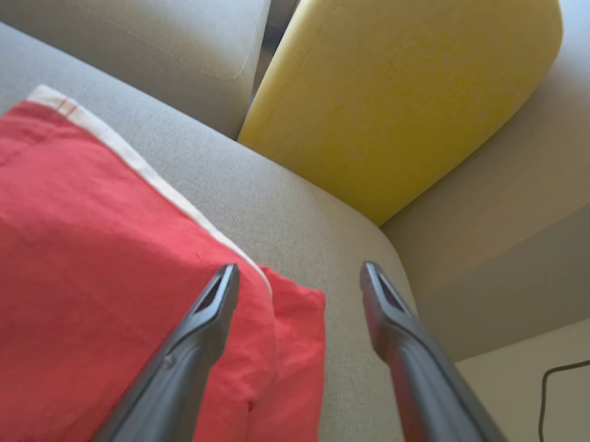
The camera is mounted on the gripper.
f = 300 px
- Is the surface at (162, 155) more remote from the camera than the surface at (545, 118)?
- nope
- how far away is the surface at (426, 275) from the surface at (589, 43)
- 0.350 m
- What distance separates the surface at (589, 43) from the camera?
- 0.349 m
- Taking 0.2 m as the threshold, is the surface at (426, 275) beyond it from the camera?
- yep
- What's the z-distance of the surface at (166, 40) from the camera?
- 0.453 m
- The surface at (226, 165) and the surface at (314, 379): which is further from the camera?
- the surface at (226, 165)
